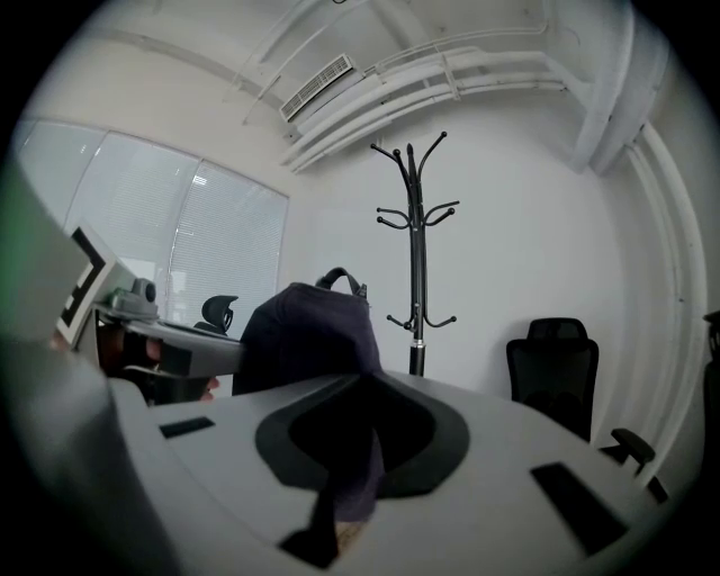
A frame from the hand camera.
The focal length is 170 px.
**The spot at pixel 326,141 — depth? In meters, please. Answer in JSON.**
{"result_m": 1.50}

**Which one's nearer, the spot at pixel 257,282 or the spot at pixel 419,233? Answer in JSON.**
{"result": "spot at pixel 419,233"}

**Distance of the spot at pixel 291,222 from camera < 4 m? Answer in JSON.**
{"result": true}

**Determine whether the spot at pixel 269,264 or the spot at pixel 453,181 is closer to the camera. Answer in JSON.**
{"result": "spot at pixel 453,181"}

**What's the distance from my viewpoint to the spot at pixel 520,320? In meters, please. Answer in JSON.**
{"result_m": 0.77}

